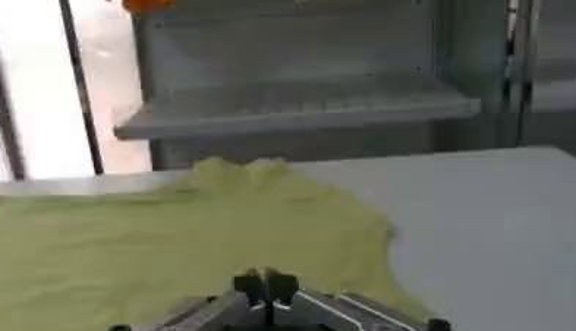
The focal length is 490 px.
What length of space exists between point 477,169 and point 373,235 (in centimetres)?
21.9

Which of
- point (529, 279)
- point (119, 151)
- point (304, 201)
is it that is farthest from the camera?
point (119, 151)

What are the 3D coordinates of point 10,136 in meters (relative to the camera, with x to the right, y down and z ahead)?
(-1.118, -0.116, 1.878)

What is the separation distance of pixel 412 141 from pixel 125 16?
105.6cm

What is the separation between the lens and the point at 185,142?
157.9 cm

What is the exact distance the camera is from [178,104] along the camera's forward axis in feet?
4.600

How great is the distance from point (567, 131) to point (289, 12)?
939 mm

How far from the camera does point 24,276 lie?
1.407 feet

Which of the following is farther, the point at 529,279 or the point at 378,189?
the point at 378,189

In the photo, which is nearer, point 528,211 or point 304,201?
point 528,211

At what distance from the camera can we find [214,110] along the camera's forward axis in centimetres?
129.5

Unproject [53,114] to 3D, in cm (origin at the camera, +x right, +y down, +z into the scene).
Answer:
(-92.1, -19.9, 184.5)

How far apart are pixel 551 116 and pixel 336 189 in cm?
126.4

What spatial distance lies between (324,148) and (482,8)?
618 mm

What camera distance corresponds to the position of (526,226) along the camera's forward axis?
18.33 inches

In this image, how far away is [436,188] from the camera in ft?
1.850

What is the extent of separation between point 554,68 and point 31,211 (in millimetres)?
1397

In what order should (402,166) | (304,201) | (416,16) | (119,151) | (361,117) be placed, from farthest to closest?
(119,151) > (416,16) > (361,117) > (402,166) > (304,201)

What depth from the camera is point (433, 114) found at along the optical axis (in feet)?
3.934

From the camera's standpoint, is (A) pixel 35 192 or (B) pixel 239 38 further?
(B) pixel 239 38

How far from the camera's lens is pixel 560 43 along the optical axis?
1502mm

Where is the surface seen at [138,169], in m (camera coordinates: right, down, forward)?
(-0.567, 0.014, 1.804)

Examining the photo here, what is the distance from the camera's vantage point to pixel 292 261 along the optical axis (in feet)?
1.392
